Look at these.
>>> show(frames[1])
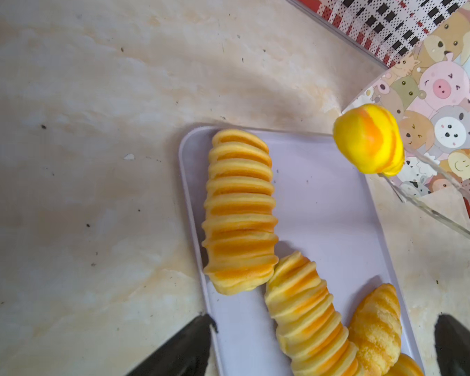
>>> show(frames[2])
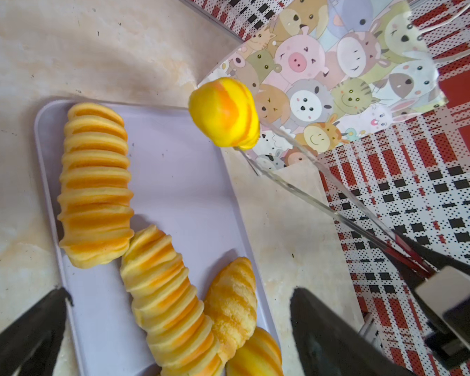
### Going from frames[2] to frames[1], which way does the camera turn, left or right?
left

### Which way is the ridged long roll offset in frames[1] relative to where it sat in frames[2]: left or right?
right

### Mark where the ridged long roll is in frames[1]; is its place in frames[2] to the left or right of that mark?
left

